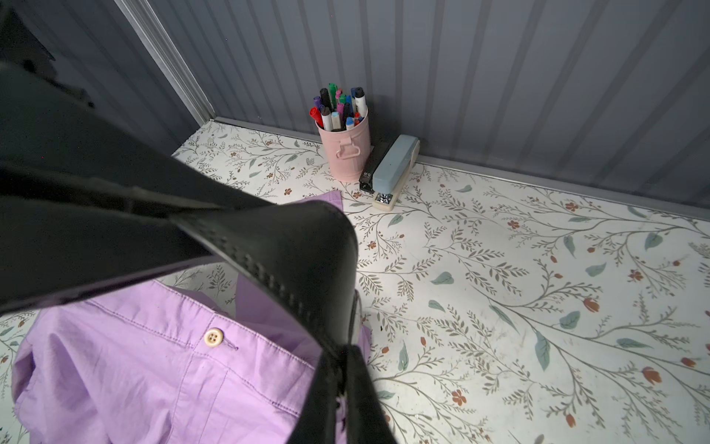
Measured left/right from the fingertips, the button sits 12.1 centimetres to the left.
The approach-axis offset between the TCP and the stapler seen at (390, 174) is 32.9 centimetres.
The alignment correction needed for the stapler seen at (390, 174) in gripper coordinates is 7.2 centimetres to the right and 3.4 centimetres down.
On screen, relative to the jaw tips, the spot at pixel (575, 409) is lower.
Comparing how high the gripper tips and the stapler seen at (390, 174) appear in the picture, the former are lower.
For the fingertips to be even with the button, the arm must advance 9.5 centimetres.
